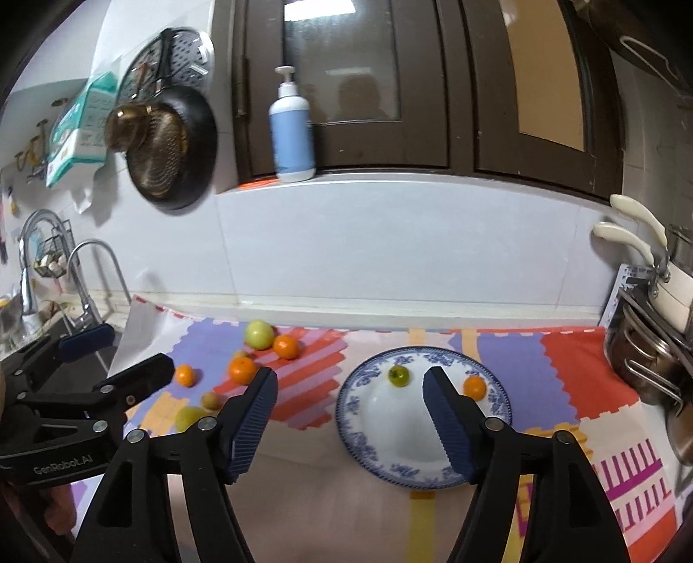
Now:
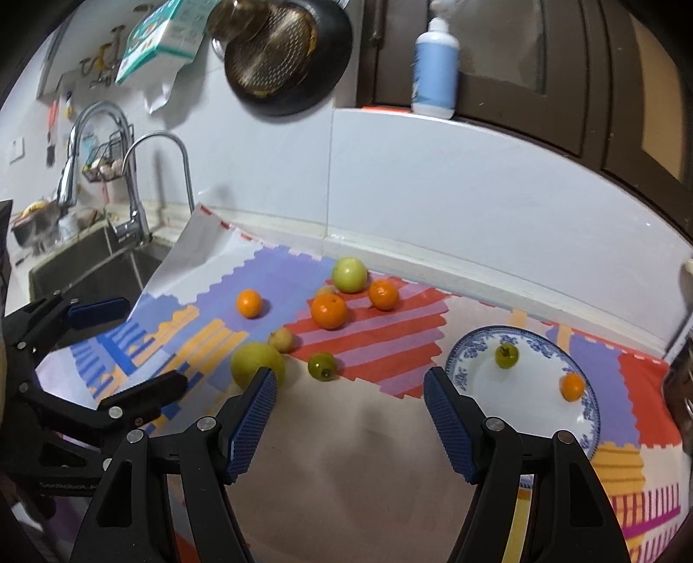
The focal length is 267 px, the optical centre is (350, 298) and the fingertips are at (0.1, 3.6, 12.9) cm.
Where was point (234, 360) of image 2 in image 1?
[179, 423]
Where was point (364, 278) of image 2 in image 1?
[271, 335]
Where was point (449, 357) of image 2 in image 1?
[341, 389]
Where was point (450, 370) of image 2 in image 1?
[342, 400]
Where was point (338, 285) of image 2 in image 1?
[251, 345]
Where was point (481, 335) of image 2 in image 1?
[374, 362]
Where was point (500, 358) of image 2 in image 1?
[392, 380]
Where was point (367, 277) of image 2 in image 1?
[273, 333]
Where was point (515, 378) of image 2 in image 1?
[411, 393]
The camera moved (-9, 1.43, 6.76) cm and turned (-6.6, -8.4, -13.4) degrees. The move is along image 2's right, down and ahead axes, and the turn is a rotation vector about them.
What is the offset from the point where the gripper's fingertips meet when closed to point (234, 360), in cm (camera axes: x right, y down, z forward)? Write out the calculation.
Match in image 1: (179, 423)
Lens distortion: too large to triangulate
Estimated depth ≈ 21.6 cm
Right of the camera ≈ -10.3 cm
Down from the camera ≈ 5.5 cm
Offset = (right, down, depth) - fingertips = (-10.3, 5.5, 21.6) - (0.1, 3.6, 12.9) = (-10.4, 1.9, 8.7) cm
If I closed now, would that point be between the fingertips? no
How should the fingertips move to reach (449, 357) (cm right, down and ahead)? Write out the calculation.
Match in image 1: (341, 389)
Lens distortion: too large to triangulate
Estimated depth ≈ 26.5 cm
Right of the camera ≈ 10.5 cm
Down from the camera ≈ 6.3 cm
Offset = (right, down, depth) - fingertips = (10.5, 6.3, 26.5) - (0.1, 3.6, 12.9) = (10.4, 2.7, 13.6) cm
If I closed now, would that point be between the fingertips? no
